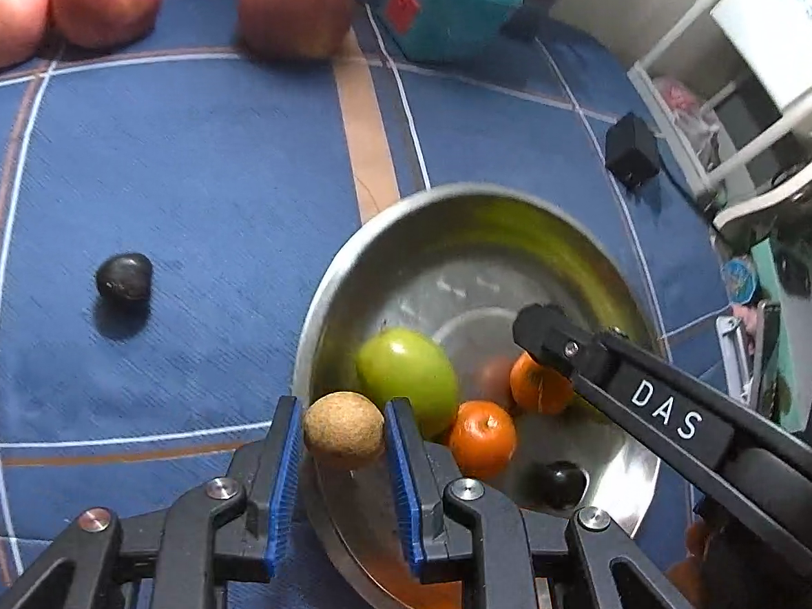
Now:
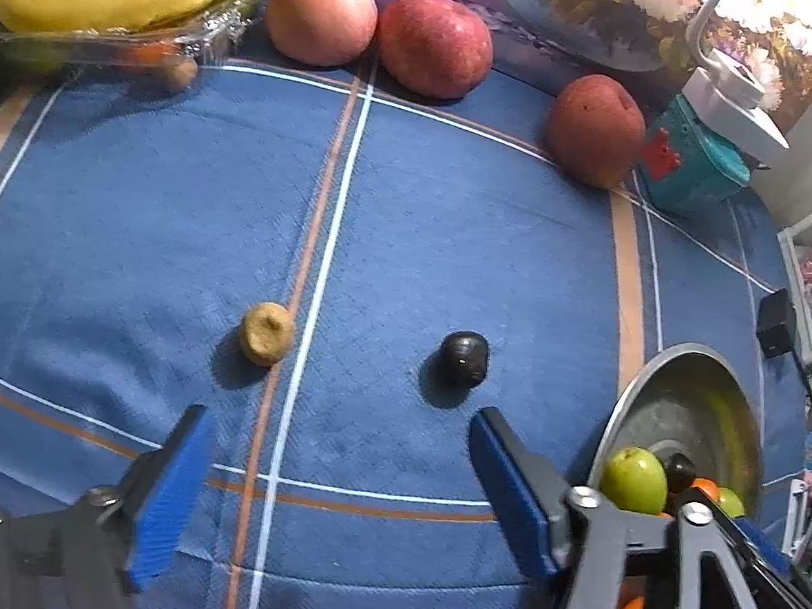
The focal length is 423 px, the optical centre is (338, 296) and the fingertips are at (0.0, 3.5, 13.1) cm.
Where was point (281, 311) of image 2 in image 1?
out of view
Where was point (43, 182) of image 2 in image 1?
out of view
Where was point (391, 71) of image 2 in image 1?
[70, 40]
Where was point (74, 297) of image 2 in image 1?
out of view
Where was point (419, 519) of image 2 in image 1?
[128, 461]
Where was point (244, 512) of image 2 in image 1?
out of view
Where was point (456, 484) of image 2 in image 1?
[157, 418]
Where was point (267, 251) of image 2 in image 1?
out of view
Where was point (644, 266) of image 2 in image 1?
[393, 124]
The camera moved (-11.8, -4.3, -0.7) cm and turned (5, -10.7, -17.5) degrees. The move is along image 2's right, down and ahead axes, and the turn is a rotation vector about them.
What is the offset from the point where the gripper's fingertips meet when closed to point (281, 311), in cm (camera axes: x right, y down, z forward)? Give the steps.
Same point in image 1: out of view, so can't triangulate
Depth ≈ 17.7 cm
Right of the camera = (x - centre x) · depth / focal length = (281 - 338) · 17.7 / 423 = -2.4 cm
Down from the camera = (y - centre y) · depth / focal length = (311 - 296) · 17.7 / 423 = 0.6 cm
From the fingertips = (right, down, depth) - fingertips = (-2.4, 0.6, 17.7) - (0.0, 3.5, 13.1) = (-2.4, -2.9, 4.6) cm
If I closed now, would that point be between the fingertips? no
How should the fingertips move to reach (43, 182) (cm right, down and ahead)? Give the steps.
Same point in image 1: out of view, so can't triangulate
Depth ≈ 19.4 cm
Right of the camera ≈ -17.0 cm
Down from the camera ≈ -6.5 cm
From the fingertips = (right, down, depth) - fingertips = (-17.0, -6.5, 19.4) - (0.0, 3.5, 13.1) = (-17.0, -10.0, 6.3) cm
If I closed now, would that point be between the fingertips? no
